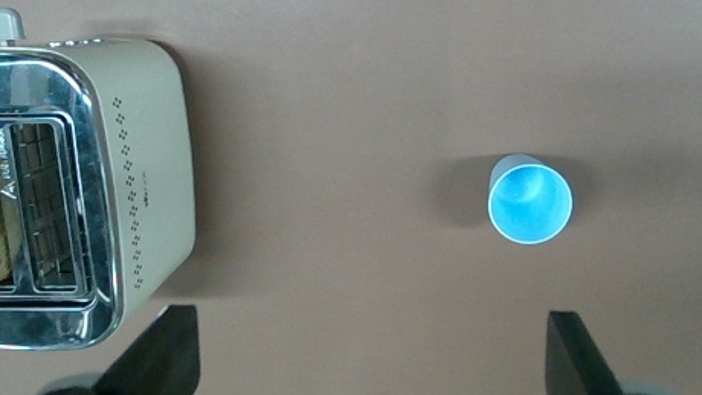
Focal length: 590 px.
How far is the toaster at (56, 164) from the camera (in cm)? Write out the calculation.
Actual size ≈ 25.8 cm
Endpoints: (56, 41), (56, 348)
Size in pixels = 348 - 41 = 307 px
Distance = focal length × actual size / size in pixels = 590 × 25.8 / 307 = 49.6 cm
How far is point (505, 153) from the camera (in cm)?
62.4
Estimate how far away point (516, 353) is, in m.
0.664
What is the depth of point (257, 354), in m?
0.678
